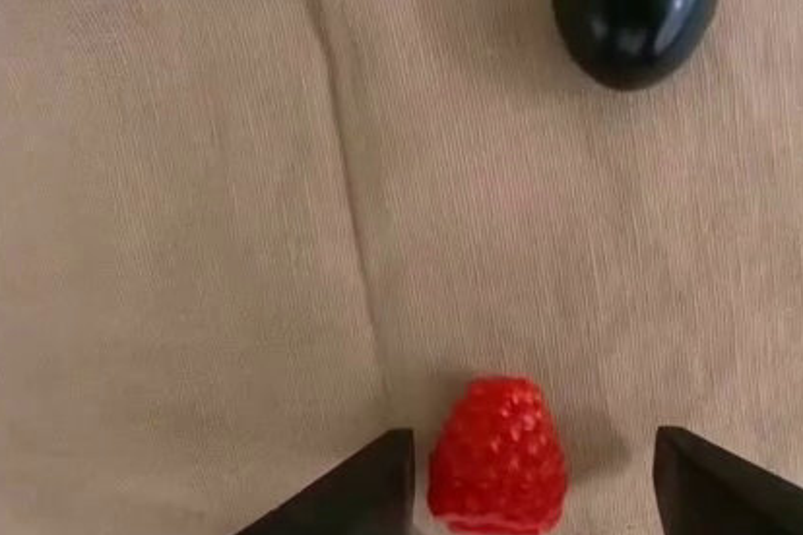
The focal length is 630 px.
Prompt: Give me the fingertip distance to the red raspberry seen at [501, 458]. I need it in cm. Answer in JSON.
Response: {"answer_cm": 1.0}

